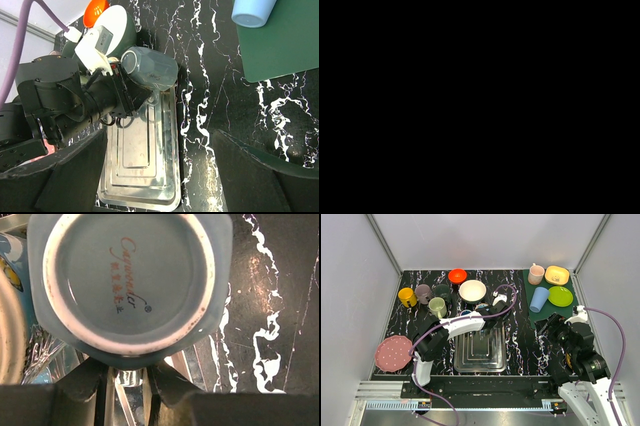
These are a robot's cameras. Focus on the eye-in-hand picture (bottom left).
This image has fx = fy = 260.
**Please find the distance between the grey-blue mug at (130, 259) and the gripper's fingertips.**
8.4 cm

